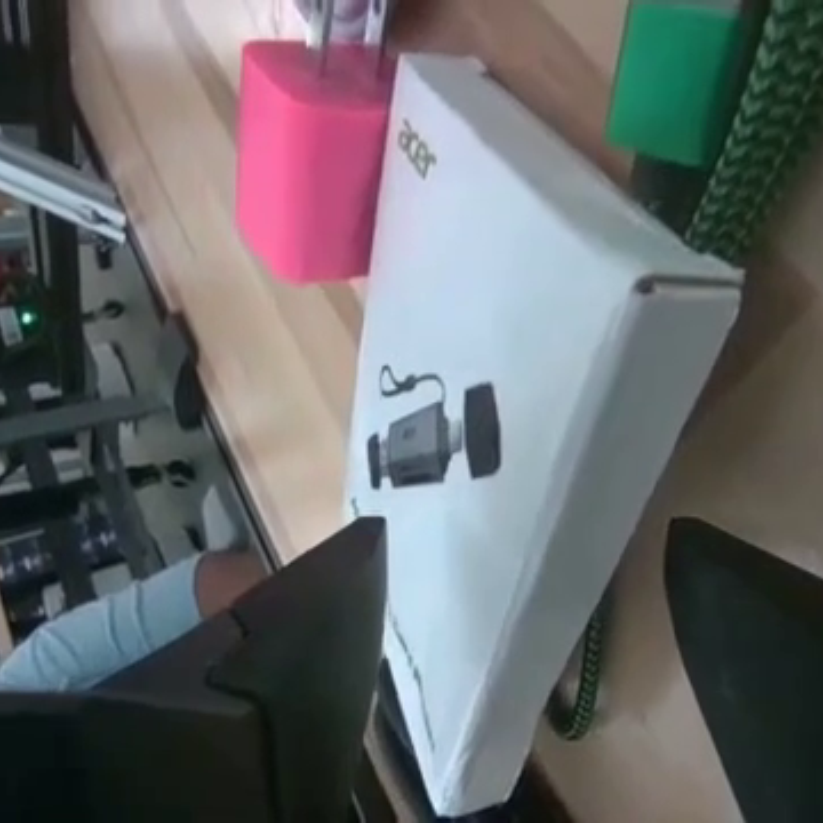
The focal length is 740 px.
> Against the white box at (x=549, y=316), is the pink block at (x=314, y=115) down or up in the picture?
up
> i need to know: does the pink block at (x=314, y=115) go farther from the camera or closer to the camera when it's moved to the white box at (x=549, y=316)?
closer
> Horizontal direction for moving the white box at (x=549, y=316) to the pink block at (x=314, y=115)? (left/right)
left
